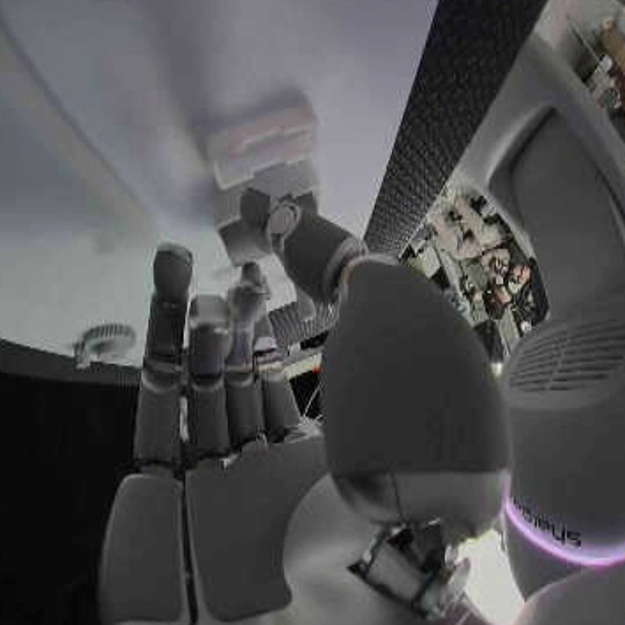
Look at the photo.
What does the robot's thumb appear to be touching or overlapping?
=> A pale, blocky object, though contact is unclear
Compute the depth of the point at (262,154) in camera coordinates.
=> About 11.0 cm
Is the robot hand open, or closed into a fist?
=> Open, not a fist
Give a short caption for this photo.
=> Robot hand over a pale surface
